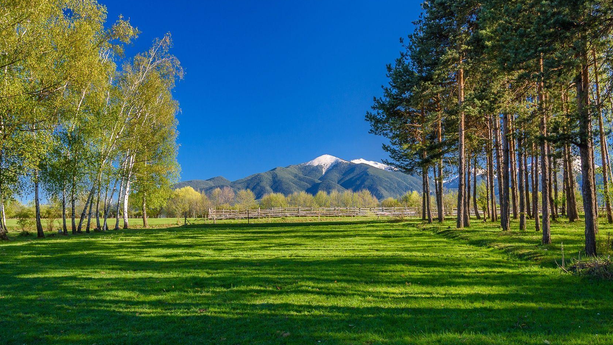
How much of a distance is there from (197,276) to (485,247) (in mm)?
11096

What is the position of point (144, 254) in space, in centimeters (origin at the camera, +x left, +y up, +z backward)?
(690, -350, -1390)

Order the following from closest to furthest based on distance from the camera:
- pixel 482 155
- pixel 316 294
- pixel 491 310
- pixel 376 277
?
pixel 491 310 → pixel 316 294 → pixel 376 277 → pixel 482 155

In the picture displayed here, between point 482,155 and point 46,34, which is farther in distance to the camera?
point 482,155

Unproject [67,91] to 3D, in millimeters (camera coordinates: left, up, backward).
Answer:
(16889, 5753, -22805)

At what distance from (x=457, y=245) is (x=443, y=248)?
4.15ft

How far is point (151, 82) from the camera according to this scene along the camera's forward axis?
96.5ft

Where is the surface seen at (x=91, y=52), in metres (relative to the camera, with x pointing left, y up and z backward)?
(14.16, 7.92, -21.24)

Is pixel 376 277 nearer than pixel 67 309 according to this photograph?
No

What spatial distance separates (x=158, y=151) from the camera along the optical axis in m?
33.8

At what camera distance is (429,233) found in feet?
67.9

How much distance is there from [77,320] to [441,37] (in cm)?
2350

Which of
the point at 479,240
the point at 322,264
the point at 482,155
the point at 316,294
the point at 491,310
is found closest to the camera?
the point at 491,310

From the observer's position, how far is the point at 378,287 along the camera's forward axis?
773 centimetres

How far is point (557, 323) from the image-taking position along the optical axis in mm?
5204

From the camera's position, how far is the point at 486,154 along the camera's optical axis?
2517cm

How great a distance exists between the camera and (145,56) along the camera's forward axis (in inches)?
1145

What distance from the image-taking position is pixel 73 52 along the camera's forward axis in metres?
20.2

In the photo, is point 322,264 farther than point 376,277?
Yes

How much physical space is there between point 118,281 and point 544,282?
10.8m

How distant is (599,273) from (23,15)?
22980 millimetres

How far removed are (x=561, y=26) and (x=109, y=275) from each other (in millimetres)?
14970

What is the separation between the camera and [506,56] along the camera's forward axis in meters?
11.1
